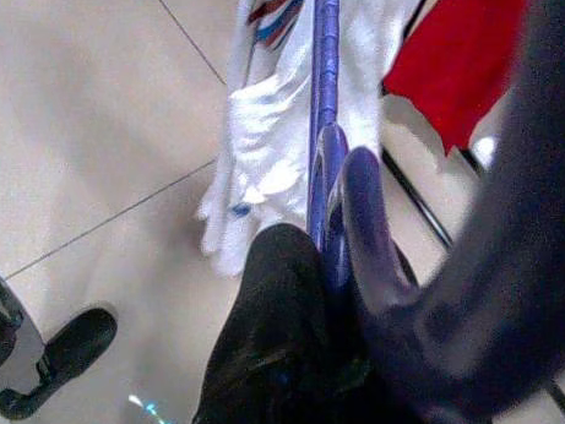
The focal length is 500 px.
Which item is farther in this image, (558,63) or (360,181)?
(360,181)

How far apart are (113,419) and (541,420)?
24.85 inches

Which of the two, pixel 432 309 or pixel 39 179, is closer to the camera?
pixel 432 309

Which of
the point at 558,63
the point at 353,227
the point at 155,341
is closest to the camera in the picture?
the point at 558,63

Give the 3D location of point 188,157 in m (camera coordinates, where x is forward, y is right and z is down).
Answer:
(0.816, -0.157, -0.089)

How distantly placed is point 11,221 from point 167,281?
26.0 centimetres

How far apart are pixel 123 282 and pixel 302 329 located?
0.72 metres

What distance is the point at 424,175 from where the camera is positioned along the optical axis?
84.6 centimetres

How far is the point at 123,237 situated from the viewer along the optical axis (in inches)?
29.94

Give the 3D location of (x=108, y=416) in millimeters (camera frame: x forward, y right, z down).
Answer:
(673, -241, 283)

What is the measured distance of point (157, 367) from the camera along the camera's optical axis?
0.70m

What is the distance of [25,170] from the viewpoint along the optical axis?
0.78m

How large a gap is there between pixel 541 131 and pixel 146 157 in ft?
2.64

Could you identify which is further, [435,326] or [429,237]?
[429,237]

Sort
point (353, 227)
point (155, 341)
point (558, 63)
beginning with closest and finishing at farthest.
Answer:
point (558, 63)
point (353, 227)
point (155, 341)

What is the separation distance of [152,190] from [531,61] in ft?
2.56

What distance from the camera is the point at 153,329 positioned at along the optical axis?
71.7 centimetres

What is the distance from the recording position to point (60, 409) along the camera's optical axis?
26.19 inches

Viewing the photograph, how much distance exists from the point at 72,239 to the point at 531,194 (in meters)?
0.79

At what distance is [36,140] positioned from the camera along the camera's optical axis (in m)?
0.80

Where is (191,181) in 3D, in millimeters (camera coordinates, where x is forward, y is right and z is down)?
(802, -148, -48)

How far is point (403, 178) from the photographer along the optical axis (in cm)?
83.0

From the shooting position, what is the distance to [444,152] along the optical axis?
855 mm
